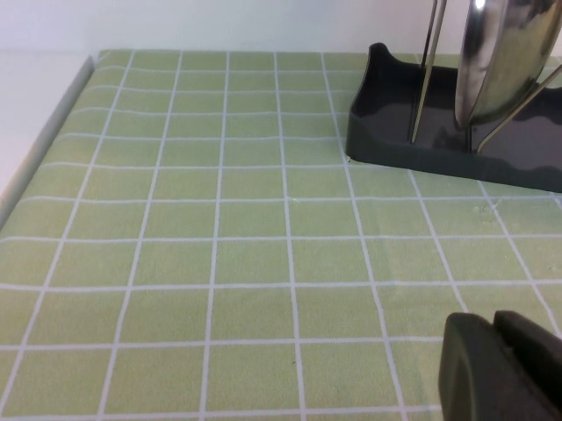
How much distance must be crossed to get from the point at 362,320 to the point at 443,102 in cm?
27.2

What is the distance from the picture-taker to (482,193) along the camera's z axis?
1.278ft

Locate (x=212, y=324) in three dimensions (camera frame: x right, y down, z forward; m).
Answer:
(-0.036, 0.060, 0.296)

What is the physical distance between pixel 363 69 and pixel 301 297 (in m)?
0.301

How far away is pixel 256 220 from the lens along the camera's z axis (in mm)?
363

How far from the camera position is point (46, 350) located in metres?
0.283

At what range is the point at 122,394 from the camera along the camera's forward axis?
265 mm

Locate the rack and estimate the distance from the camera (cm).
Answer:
[395,145], 39.5 cm

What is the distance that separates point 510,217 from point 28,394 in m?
0.315

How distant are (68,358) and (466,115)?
0.972ft

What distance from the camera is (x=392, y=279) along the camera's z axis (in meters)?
0.325

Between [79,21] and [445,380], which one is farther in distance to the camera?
[79,21]

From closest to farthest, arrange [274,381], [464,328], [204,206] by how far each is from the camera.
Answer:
[464,328]
[274,381]
[204,206]

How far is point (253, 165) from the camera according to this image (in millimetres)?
410

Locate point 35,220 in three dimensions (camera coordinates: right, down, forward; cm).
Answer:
(-16.3, 0.2, 36.0)

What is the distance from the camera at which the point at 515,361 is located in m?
0.090

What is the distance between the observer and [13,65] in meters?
0.528

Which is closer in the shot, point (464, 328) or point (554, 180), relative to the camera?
point (464, 328)
